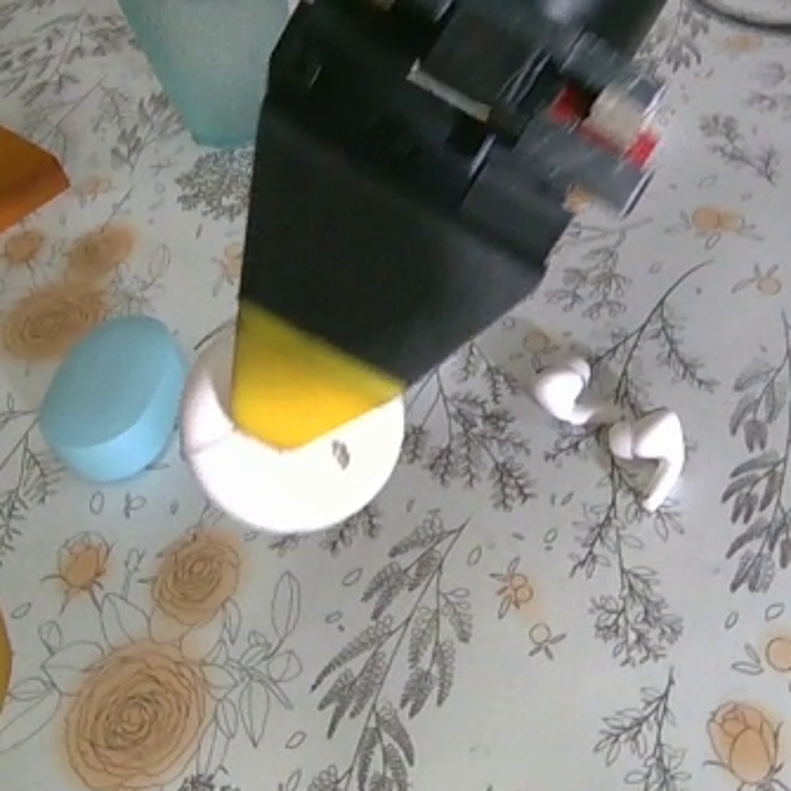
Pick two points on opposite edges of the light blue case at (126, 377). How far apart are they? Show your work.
Real size ≈ 5.8 cm
Edges: (78, 474), (155, 320)
Size in the image = √((155 − 78)² + (474 − 320)²) = 172 px
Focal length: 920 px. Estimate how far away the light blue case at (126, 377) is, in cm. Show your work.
Distance = focal length × real size ÷ size in the image = 920 × 5.8 ÷ 172 = 31.0 cm
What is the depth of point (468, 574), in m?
0.270
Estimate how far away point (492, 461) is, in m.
0.299
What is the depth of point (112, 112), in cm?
48.2
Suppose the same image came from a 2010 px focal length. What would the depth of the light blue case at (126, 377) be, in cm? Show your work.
Distance = focal length × real size ÷ size in the image = 2010 × 5.8 ÷ 172 = 67.8 cm
